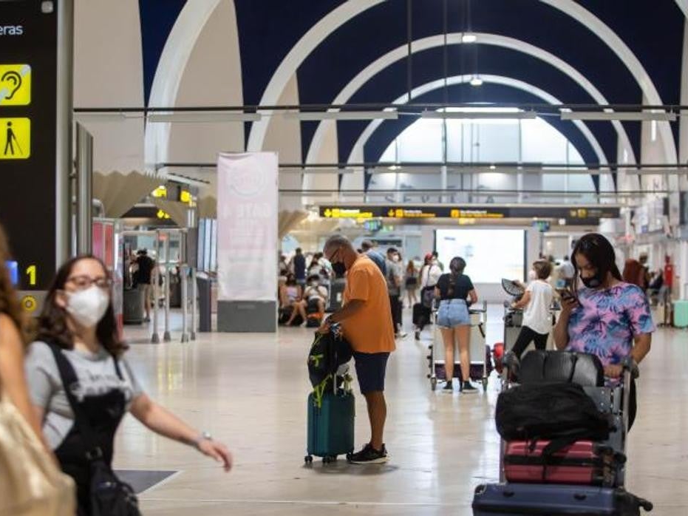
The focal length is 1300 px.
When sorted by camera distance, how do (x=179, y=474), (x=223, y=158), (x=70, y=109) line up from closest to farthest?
(x=70, y=109) → (x=179, y=474) → (x=223, y=158)

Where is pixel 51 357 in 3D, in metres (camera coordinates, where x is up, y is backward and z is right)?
(-0.29, -3.75, -0.85)

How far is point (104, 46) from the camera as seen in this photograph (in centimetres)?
2409

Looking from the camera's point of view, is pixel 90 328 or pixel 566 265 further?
pixel 566 265

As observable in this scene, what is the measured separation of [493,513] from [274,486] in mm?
2838

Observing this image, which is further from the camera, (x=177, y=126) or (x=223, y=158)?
(x=177, y=126)

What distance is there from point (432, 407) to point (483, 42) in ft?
119

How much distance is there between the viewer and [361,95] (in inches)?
2095

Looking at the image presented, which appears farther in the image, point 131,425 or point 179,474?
point 131,425

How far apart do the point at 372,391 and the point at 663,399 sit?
5.32 meters

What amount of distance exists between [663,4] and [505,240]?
799 inches

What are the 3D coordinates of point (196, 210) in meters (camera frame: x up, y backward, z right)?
(1.00, -27.10, -3.09)

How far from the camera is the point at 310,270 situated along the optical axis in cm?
2901

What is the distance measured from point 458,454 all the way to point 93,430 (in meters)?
5.78

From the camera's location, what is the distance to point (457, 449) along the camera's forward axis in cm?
947

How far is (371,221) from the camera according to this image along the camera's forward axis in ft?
168

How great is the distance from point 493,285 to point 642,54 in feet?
57.5

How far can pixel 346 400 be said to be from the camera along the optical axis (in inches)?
347

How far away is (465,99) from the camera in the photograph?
62.7 m

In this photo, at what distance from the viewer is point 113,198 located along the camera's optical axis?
2497 centimetres

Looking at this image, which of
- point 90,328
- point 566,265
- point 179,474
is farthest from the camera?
point 566,265

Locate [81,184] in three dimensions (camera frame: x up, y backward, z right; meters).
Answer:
(0.36, -6.38, -1.29)

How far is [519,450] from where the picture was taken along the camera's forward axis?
215 inches
